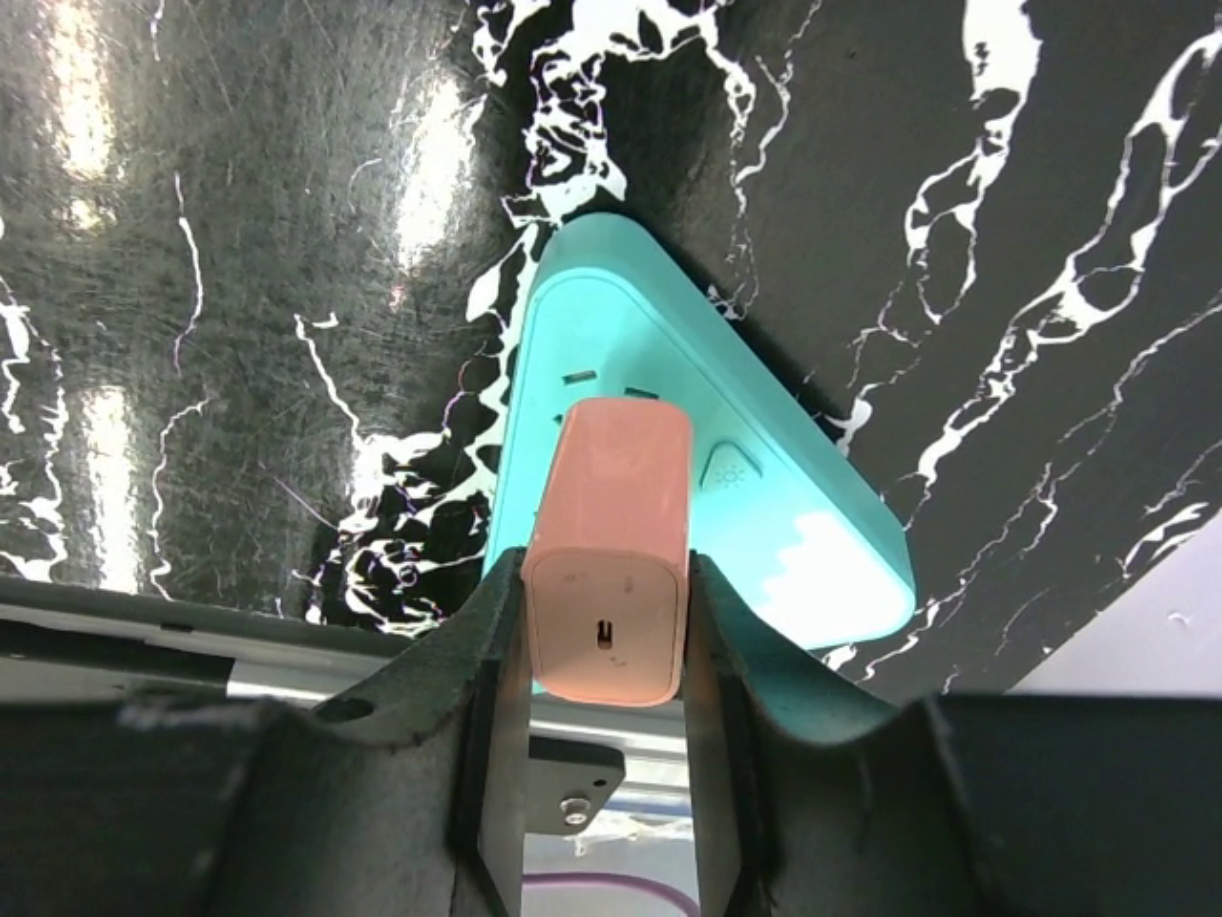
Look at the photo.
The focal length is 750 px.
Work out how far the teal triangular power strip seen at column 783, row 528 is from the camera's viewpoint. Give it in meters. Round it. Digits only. 0.19
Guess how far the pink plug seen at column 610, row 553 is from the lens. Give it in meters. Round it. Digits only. 0.12
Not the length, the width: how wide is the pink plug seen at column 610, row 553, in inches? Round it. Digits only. 1
